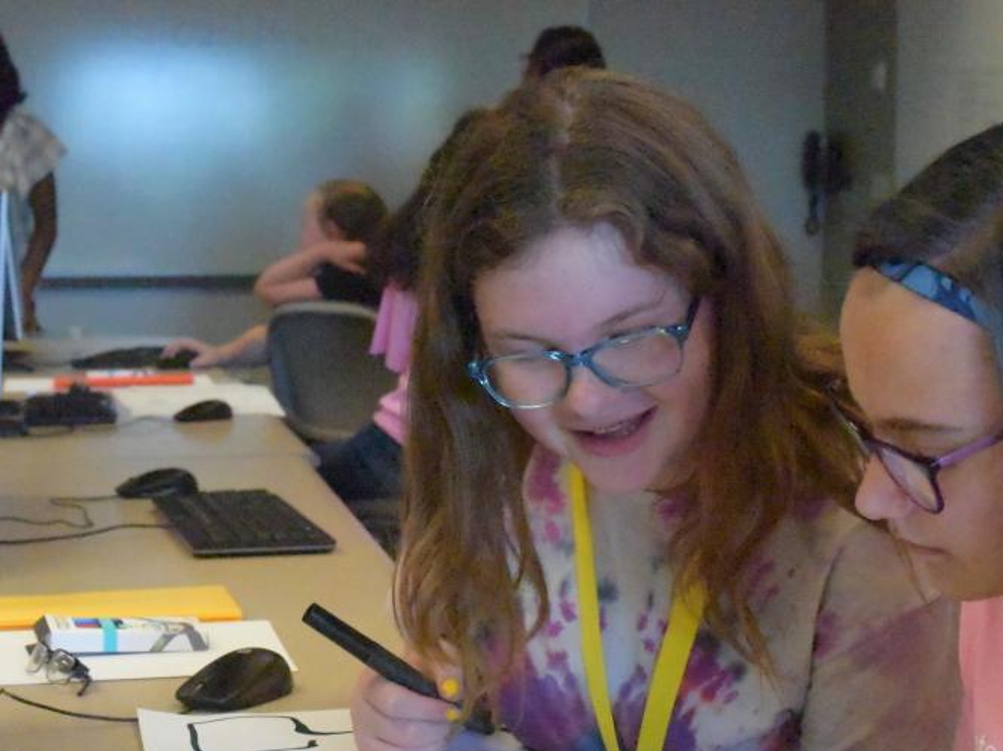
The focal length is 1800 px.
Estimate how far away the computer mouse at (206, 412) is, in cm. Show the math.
Endpoints: (172, 417), (233, 411)
Actual size ≈ 11.1 cm
Size in pixels = √((233 - 172)² + (417 - 411)²) = 61 px
Distance from the camera = focal length × actual size / size in pixels = 1800 × 11.1 / 61 = 327.5 cm
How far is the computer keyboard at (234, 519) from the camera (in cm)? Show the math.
Endpoints: (154, 500), (335, 547)
Actual size ≈ 23.2 cm
Size in pixels = √((335 - 154)² + (547 - 500)²) = 187 px
Distance from the camera = focal length × actual size / size in pixels = 1800 × 23.2 / 187 = 223.3 cm
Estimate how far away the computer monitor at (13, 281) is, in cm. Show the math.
Endpoints: (11, 213), (14, 338)
Actual size ≈ 25.4 cm
Size in pixels = √((14 - 11)² + (338 - 213)²) = 125 px
Distance from the camera = focal length × actual size / size in pixels = 1800 × 25.4 / 125 = 365.8 cm
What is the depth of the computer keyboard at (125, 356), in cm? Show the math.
Endpoints: (75, 358), (195, 356)
Actual size ≈ 27.1 cm
Size in pixels = √((195 - 75)² + (358 - 356)²) = 120 px
Distance from the camera = focal length × actual size / size in pixels = 1800 × 27.1 / 120 = 406.5 cm
